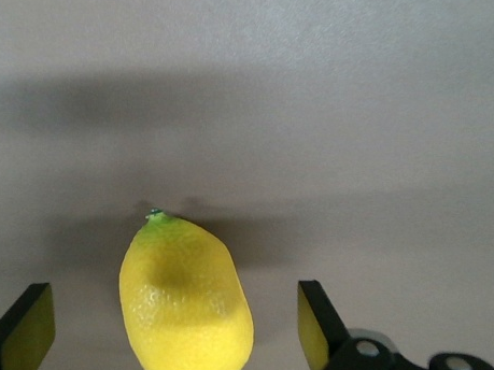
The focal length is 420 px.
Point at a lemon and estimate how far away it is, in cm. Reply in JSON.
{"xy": [185, 309], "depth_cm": 18.2}
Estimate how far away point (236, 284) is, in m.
0.202
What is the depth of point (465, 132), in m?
0.217
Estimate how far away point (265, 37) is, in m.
0.209
